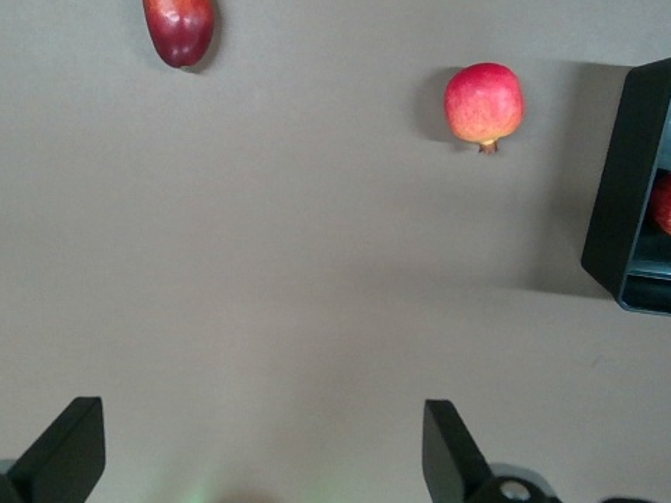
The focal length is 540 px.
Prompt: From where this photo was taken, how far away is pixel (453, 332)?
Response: 65.4 cm

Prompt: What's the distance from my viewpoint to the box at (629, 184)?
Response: 54.2 cm

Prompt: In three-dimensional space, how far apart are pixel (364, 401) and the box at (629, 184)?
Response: 37.8 cm

